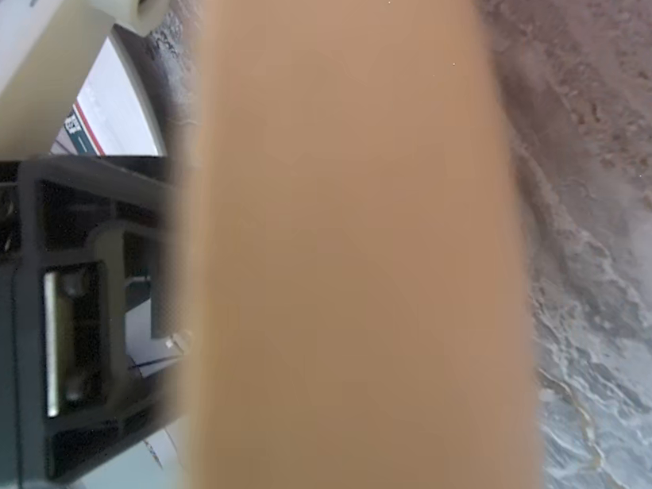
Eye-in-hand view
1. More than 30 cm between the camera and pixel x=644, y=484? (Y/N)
N.
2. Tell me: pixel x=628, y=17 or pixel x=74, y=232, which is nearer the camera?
Pixel x=628, y=17.
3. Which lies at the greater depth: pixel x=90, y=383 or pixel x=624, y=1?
Pixel x=90, y=383.
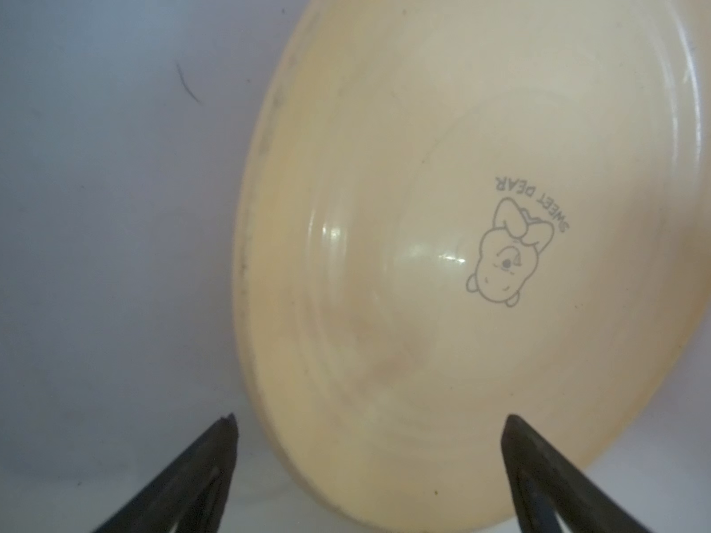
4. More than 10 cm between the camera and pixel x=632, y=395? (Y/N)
Y.
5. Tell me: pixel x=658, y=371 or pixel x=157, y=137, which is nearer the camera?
Pixel x=157, y=137.
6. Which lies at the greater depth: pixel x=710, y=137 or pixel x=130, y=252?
Pixel x=710, y=137.
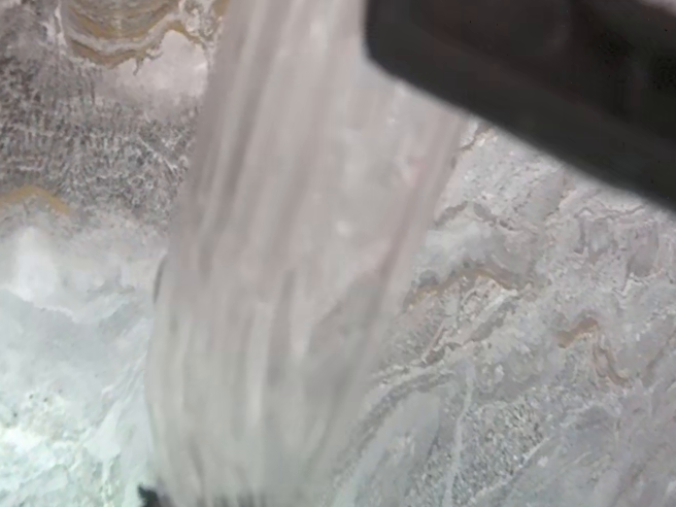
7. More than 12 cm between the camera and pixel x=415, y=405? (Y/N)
Y.
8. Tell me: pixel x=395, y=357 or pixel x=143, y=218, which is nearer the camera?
Pixel x=143, y=218.
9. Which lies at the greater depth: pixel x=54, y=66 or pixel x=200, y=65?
Pixel x=200, y=65.
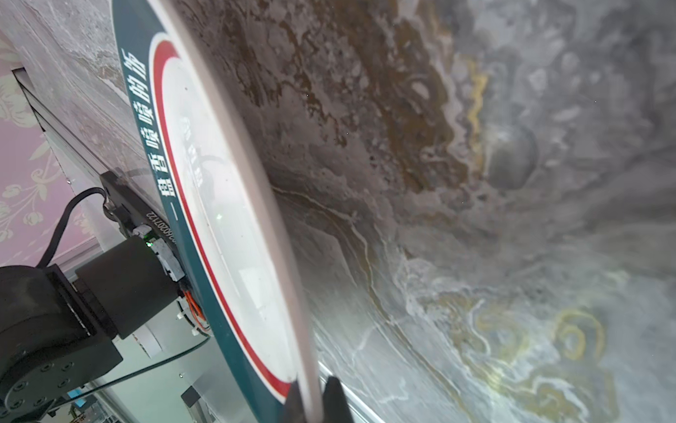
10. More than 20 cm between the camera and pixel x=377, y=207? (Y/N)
N.
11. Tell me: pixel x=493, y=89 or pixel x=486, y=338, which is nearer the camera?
Pixel x=493, y=89.
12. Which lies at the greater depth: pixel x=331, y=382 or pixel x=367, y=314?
Pixel x=367, y=314.
